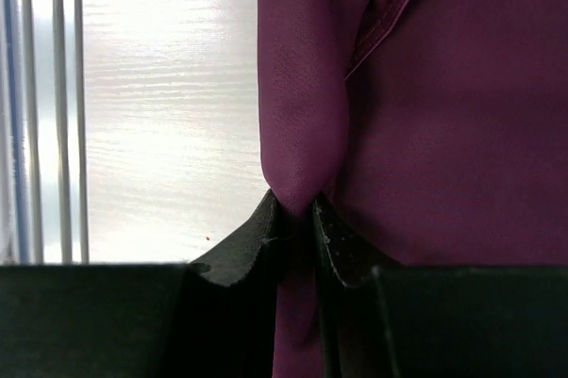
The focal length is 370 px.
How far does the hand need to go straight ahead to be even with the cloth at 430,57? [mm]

about 29 millimetres

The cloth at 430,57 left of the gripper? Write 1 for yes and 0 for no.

0

